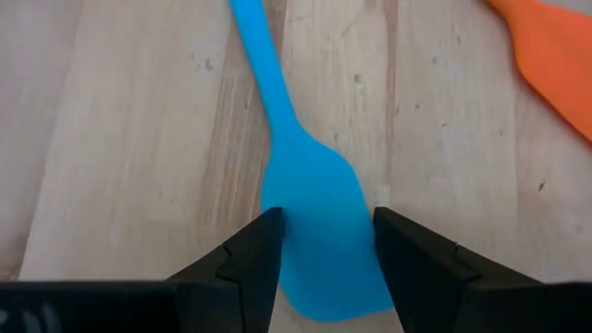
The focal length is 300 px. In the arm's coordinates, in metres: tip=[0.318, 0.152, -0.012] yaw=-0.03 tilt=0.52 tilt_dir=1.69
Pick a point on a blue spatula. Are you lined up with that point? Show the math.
Blue spatula: pixel (318, 208)
Where the gripper would land: (326, 218)
Error right in the image: about -0.003 m
Error up in the image: about 0.004 m
Image right, in the arm's axes = (cos(yaw), sin(yaw)) = (cos(-0.03), sin(-0.03)) = (1.000, -0.030)
Image up, in the arm's axes = (-sin(yaw), cos(yaw)) = (0.030, 1.000)
Move = error right * image right + error up * image up = -0.003 * (1.000, -0.030) + 0.004 * (0.030, 1.000) = (-0.003, 0.004) m
Target = tip + move = (0.318, 0.152) + (-0.003, 0.004) = (0.315, 0.156) m
Length of the move = sqrt((-0.003)^2 + 0.004^2) = 0.005 m
Lined up (within 0.02 m)? 0.005 < 0.02, so yes
